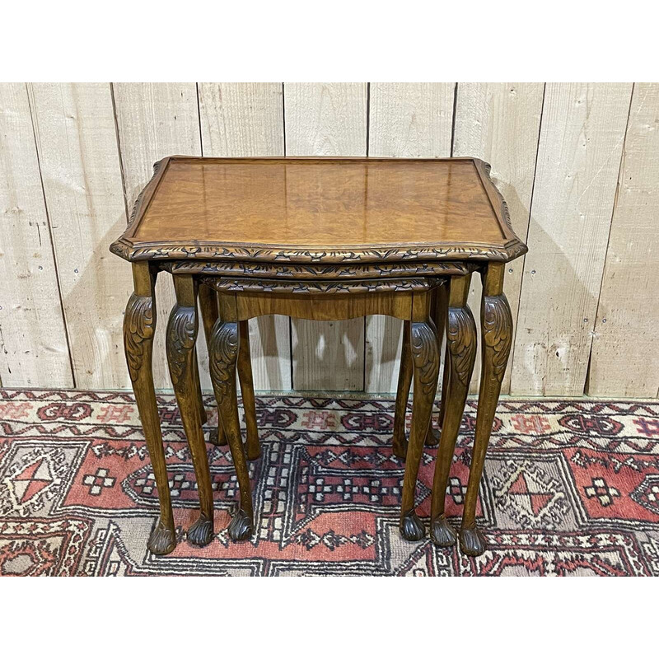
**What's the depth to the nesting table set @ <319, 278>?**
Close to 1.526 meters.

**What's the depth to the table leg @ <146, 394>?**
Close to 1.642 meters.

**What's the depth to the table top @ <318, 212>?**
Close to 1.611 meters.

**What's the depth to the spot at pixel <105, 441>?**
Close to 2.008 meters.

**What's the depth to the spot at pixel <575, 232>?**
Close to 1.974 meters.

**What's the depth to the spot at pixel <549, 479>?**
Close to 1.911 meters.

